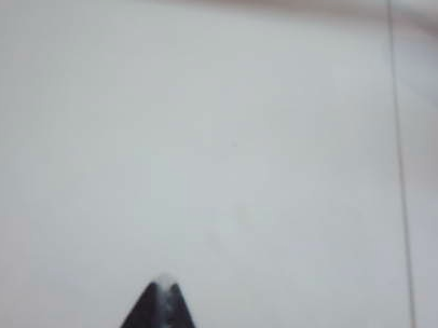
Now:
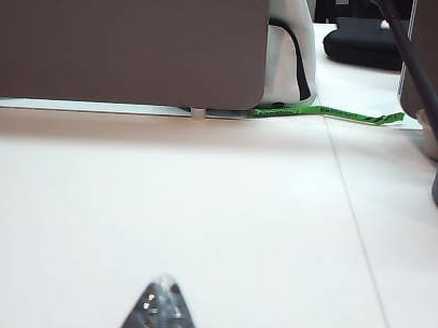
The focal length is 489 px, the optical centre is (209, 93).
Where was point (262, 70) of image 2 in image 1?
out of view
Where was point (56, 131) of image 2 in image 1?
out of view
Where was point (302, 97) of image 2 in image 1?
out of view
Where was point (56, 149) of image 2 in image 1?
out of view
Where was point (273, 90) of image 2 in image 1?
out of view
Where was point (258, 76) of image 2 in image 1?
out of view
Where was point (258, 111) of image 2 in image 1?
out of view
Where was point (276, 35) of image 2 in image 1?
out of view
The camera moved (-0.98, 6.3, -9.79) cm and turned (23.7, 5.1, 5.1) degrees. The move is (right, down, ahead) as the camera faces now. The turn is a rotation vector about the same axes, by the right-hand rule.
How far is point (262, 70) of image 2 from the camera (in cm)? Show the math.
In image 1: out of view, so can't triangulate
Depth ≈ 72.7 cm
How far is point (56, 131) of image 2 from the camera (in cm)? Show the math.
In image 1: out of view, so can't triangulate
Depth ≈ 71.8 cm
